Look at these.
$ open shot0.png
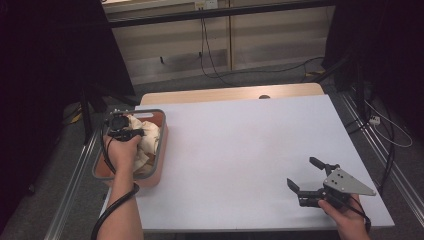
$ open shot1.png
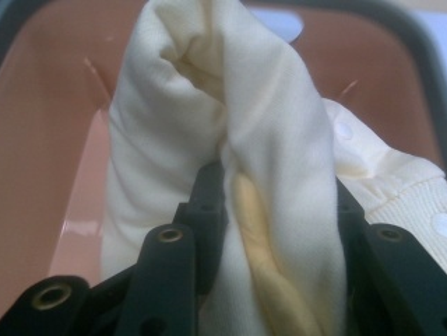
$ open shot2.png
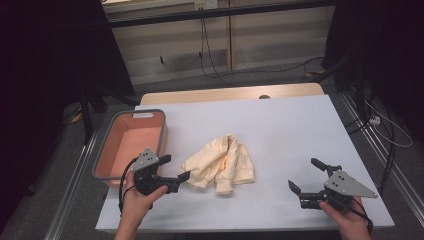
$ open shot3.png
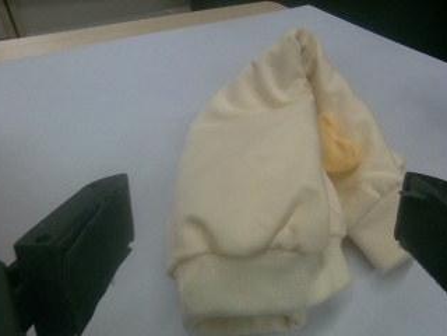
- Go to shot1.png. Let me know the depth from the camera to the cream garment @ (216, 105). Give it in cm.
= 10.3
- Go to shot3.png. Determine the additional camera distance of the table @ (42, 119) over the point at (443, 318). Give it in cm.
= 8.8
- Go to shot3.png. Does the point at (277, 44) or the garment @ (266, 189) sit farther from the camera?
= point at (277, 44)
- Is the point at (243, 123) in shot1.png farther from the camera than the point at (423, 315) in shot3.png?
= No.
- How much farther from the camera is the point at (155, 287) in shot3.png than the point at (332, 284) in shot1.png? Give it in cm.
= 10.4
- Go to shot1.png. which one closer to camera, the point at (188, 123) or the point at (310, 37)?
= point at (188, 123)
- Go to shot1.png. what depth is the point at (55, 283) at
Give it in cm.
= 6.2
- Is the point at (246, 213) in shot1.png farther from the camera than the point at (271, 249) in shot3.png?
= No.
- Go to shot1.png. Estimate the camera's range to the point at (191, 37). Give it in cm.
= 9.3
